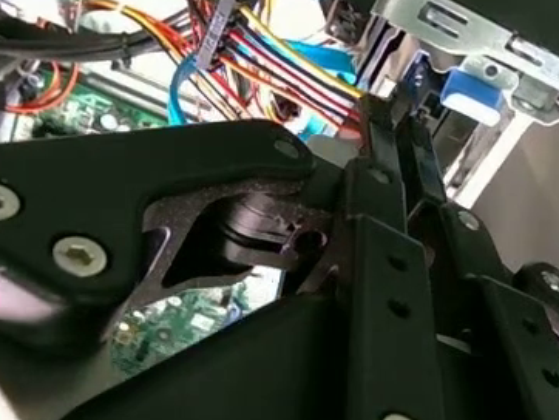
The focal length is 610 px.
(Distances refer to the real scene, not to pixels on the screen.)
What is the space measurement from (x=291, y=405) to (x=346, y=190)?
0.172 feet

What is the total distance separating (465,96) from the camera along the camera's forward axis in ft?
0.53

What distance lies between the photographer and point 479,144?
0.599ft

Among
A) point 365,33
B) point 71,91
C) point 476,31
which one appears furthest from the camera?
point 71,91

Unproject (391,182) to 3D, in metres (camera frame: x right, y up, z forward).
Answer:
(0.023, 0.006, 0.125)

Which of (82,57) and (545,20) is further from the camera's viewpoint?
(82,57)

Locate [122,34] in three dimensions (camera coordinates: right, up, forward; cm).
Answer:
(-6.9, 7.8, 27.7)

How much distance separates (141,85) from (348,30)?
0.13 m

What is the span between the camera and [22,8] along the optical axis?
0.901 feet

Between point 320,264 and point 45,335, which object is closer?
point 45,335

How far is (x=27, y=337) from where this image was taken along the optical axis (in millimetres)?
73

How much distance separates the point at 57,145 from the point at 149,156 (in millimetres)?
13

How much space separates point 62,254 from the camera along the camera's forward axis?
0.07 meters

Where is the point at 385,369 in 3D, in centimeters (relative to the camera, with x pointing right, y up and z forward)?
(1.3, -1.9, 7.2)

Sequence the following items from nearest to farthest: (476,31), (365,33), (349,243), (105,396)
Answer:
(105,396)
(349,243)
(476,31)
(365,33)

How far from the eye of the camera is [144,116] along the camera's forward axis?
346 mm

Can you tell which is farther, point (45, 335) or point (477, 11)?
point (477, 11)

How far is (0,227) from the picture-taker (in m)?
0.07

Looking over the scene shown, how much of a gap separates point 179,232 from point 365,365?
4.2 cm

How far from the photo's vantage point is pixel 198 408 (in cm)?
6.9

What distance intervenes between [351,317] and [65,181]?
42 millimetres

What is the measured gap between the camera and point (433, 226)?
0.13 m

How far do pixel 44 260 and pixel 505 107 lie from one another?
145 mm
